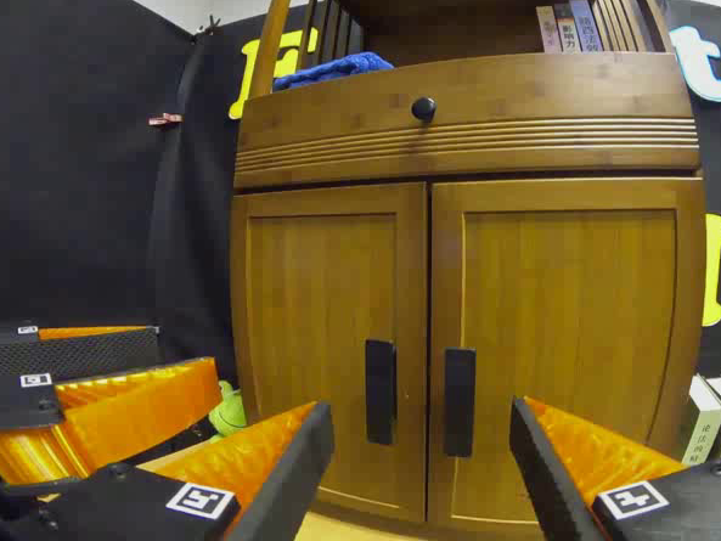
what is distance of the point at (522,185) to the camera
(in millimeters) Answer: roughly 343 millimeters
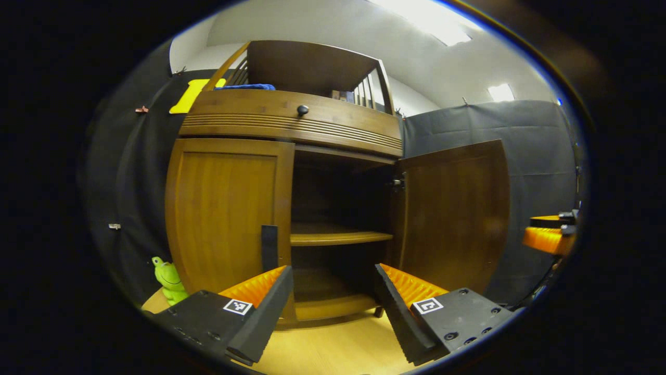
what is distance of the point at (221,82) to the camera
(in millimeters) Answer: roughly 347 millimeters
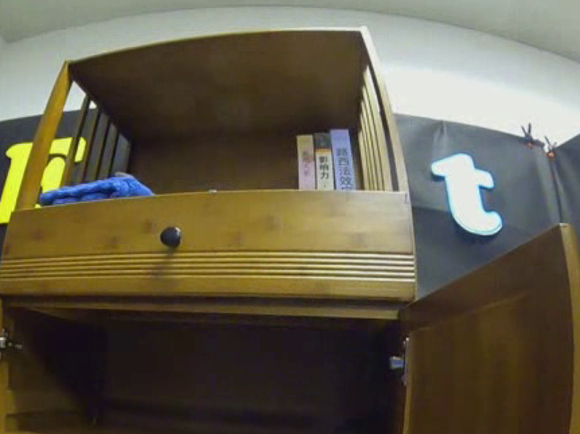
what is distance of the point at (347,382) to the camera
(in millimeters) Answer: roughly 771 millimeters
